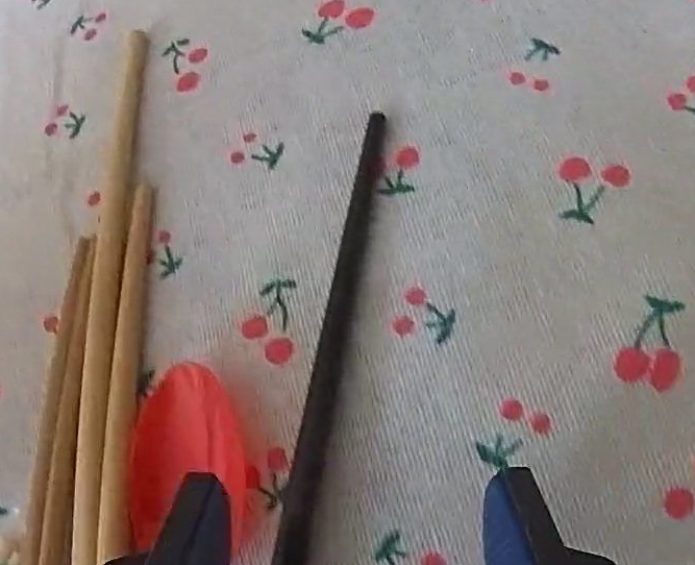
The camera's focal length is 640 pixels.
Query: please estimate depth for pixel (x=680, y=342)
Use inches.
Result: 5.2 in
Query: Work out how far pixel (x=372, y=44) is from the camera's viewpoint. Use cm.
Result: 17.8 cm
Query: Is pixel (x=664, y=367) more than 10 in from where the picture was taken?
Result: no
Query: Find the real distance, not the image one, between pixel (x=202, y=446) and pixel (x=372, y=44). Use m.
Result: 0.100 m
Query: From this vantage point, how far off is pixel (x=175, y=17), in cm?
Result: 20.1 cm
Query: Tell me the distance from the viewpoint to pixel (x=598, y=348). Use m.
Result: 0.138 m
